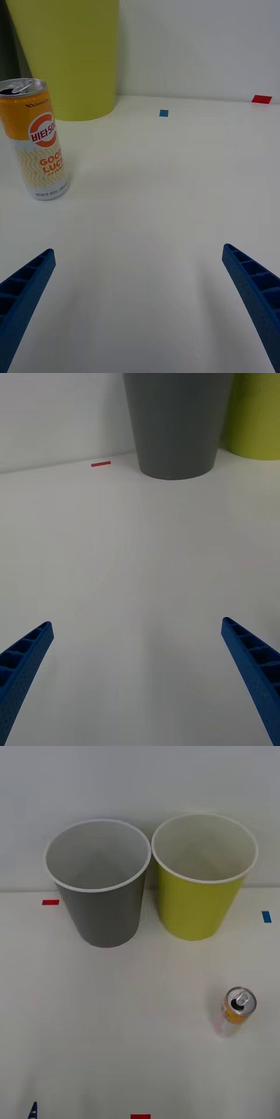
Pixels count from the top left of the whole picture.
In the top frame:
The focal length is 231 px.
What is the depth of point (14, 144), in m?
0.23
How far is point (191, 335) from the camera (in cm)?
17.7
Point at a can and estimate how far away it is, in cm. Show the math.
Position in the image: (40, 140)
Edge pixels: (19, 79), (45, 200)
Size in pixels = √((45 − 19)² + (200 − 79)²) = 124 px
Physical size ≈ 13.6 cm
Distance = focal length × physical size ÷ size in pixels = 231 × 13.6 ÷ 124 = 25.3 cm
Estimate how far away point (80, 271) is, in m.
0.21
